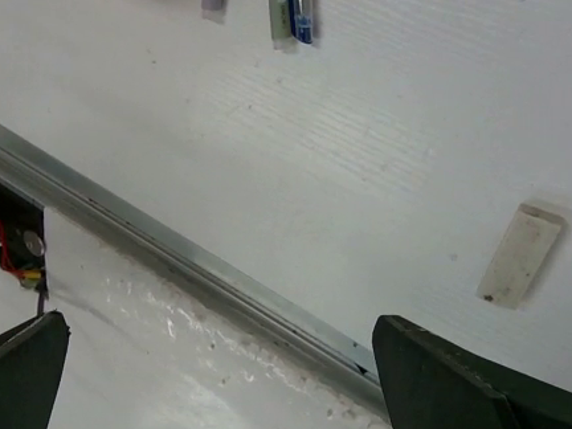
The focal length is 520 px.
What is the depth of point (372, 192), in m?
0.30
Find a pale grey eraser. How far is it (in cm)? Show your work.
Pixel: (534, 231)
Edges: (497, 304), (544, 211)
Span in the image = √((544 - 497)² + (304 - 211)²) = 104 px
Physical span ≈ 5.4 cm
Depth = focal length × physical span / span in the image = 520 × 5.4 / 104 = 27.0 cm
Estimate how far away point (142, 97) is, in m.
0.37
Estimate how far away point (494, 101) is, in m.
0.24
